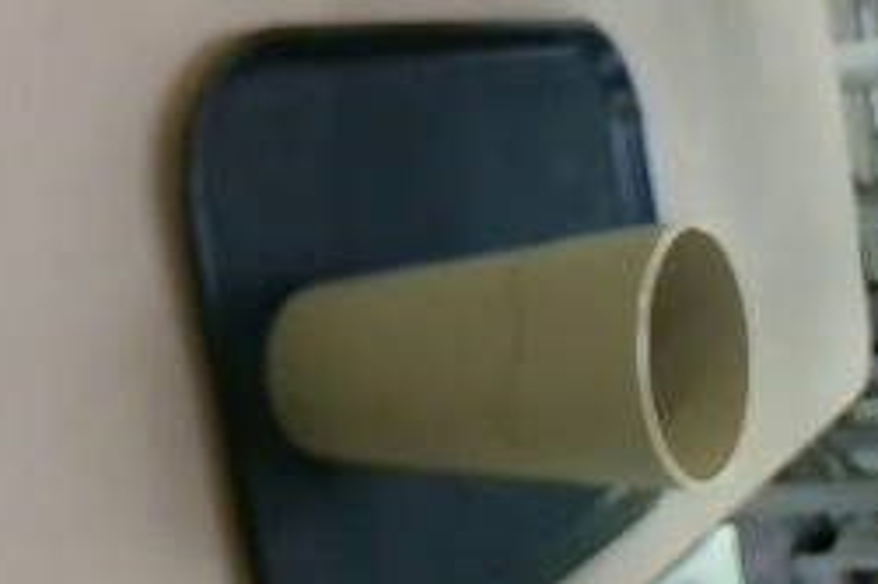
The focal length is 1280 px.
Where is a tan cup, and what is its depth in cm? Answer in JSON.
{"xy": [582, 358], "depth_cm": 37.1}
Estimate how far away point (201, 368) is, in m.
0.42
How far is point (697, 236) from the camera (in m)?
0.41
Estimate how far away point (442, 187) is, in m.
0.55
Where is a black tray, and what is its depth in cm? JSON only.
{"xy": [351, 148], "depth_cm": 50.0}
